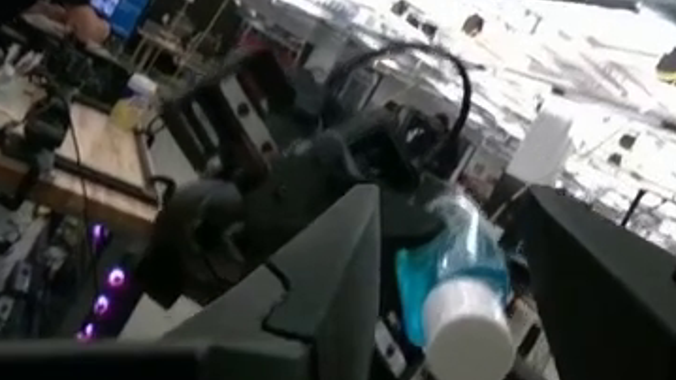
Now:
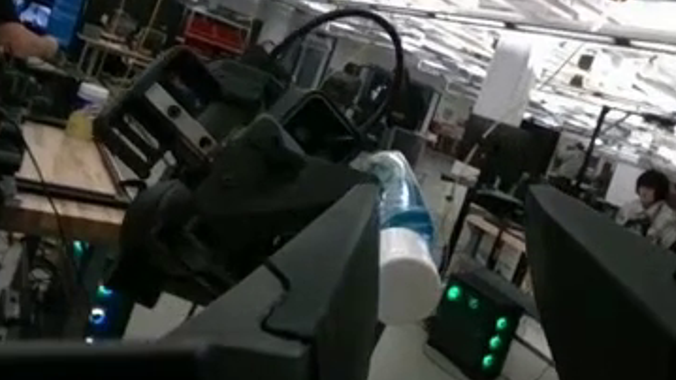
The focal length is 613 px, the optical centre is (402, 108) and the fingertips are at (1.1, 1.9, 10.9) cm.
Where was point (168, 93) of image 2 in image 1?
[242, 89]
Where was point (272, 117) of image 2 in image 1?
[338, 136]
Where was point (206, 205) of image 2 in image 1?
[253, 213]
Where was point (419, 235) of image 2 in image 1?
[494, 295]
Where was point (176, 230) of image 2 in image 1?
[214, 233]
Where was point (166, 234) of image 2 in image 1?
[202, 235]
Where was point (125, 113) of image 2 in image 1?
[194, 102]
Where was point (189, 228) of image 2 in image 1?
[229, 234]
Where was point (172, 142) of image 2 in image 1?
[232, 141]
